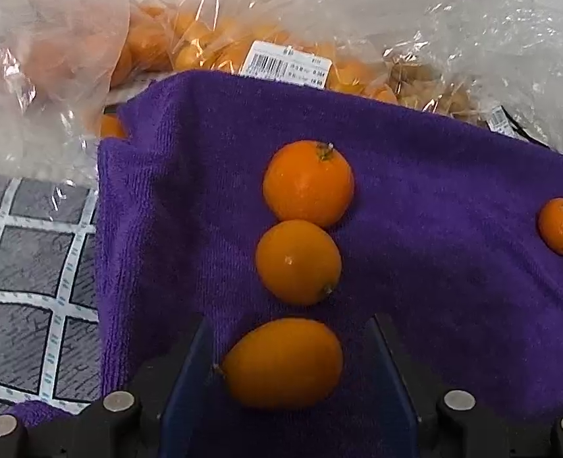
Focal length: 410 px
| the spot at pixel column 176, row 25 vs the purple towel seen at column 460, row 238 closest | the purple towel seen at column 460, row 238 |
| can see the oval orange fruit | yes |
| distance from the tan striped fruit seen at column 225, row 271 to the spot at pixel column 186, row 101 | can't see any tan striped fruit |
